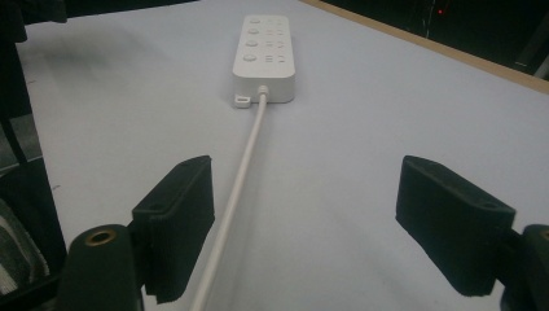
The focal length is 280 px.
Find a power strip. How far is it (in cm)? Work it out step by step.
Position in the image: (263, 68)
Endpoints: (235, 61), (293, 61)
Size in the image = 293 − 235 = 58 px
Physical size ≈ 6.5 cm
Distance = focal length × physical size ÷ size in the image = 280 × 6.5 ÷ 58 = 31.4 cm
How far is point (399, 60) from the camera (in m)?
0.41
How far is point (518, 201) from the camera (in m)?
0.22
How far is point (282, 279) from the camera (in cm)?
16.8
